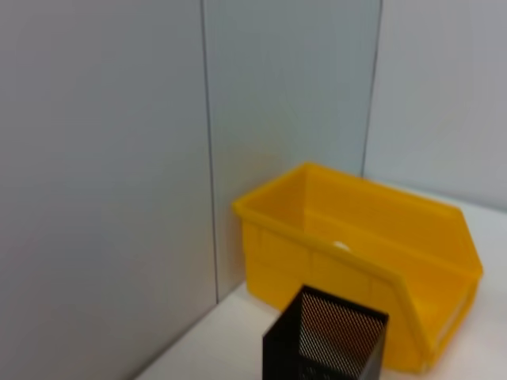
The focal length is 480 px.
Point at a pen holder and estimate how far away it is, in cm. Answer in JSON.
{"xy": [329, 340], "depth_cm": 40.5}
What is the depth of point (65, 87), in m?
0.31
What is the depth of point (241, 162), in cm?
50.7
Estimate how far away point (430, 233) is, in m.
0.51
